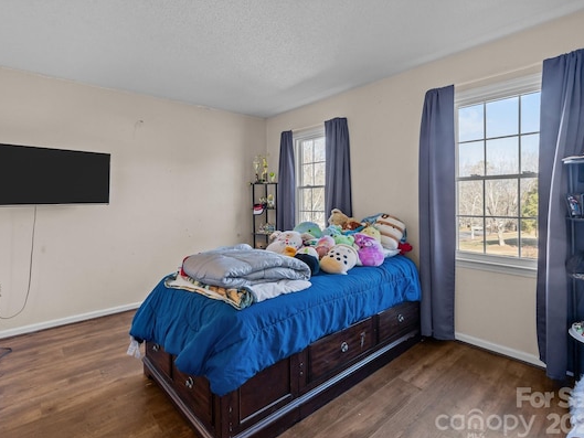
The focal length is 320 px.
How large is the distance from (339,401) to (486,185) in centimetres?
211

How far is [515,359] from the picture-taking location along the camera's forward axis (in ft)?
8.62

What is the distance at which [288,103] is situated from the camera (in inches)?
163

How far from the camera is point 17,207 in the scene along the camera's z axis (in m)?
2.96

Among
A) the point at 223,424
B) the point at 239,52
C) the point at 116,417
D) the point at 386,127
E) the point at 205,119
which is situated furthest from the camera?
the point at 205,119

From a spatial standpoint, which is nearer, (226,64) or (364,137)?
(226,64)

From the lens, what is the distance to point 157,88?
138 inches

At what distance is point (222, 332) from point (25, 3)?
2424 mm

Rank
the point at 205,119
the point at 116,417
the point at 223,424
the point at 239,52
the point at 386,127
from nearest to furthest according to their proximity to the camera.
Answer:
the point at 223,424 → the point at 116,417 → the point at 239,52 → the point at 386,127 → the point at 205,119

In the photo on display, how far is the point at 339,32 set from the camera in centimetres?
244

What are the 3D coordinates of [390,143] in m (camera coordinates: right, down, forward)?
(1.00, -0.77, 3.34)

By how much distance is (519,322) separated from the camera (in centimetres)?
262

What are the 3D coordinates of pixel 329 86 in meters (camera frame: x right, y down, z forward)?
(0.41, -1.46, 3.55)

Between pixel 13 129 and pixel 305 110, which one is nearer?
pixel 13 129

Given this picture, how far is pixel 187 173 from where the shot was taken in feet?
13.4

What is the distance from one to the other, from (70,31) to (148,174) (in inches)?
67.1

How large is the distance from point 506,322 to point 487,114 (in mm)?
1734

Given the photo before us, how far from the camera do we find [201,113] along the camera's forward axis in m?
4.19

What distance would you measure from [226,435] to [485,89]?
3097 mm

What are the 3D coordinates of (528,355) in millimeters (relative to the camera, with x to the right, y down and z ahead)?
(1812, 1053, 2569)

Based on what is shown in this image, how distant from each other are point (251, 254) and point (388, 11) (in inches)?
73.9

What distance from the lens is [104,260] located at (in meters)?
3.49

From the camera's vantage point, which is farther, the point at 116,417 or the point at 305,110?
the point at 305,110
